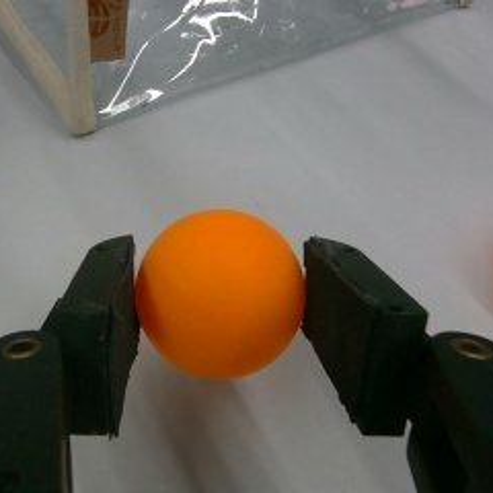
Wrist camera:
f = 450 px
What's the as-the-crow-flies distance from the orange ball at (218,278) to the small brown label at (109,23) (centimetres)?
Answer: About 13.2 centimetres, straight-line.
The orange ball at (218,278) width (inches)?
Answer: My estimate is 1.2 inches.
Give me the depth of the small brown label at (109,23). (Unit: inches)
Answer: Close to 6.6 inches.
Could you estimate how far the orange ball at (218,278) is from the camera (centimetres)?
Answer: Approximately 7.6 centimetres.
